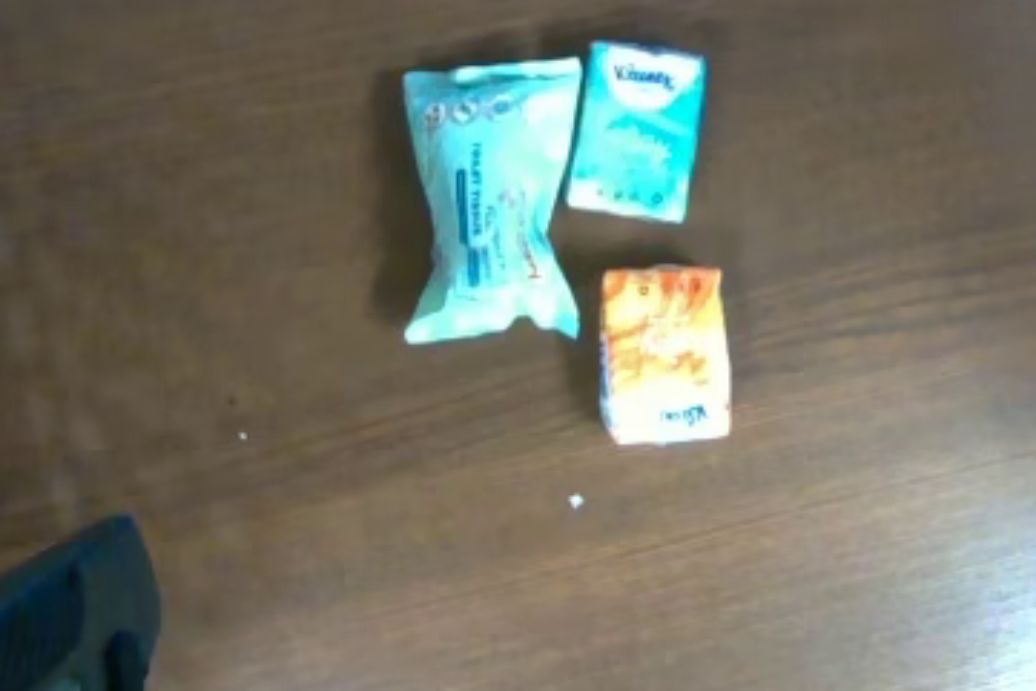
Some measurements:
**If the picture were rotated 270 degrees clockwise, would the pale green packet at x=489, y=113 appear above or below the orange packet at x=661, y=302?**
below

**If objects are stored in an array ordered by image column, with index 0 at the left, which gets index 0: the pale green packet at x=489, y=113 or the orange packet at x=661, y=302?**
the pale green packet

